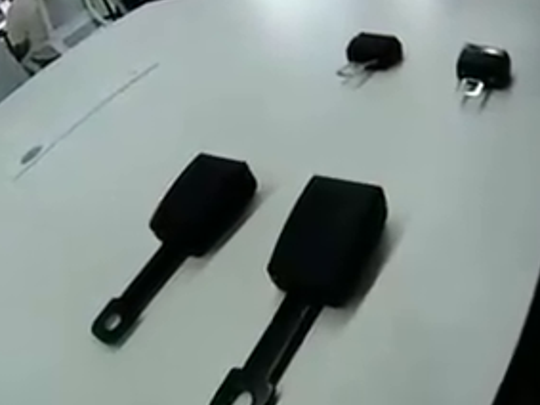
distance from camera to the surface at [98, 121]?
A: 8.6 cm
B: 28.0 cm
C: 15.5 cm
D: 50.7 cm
D

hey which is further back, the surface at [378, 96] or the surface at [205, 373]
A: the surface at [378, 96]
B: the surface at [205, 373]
A

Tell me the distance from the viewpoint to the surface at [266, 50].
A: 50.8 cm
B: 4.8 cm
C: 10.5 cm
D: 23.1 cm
A

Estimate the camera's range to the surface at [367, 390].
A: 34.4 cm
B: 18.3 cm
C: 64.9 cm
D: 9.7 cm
B

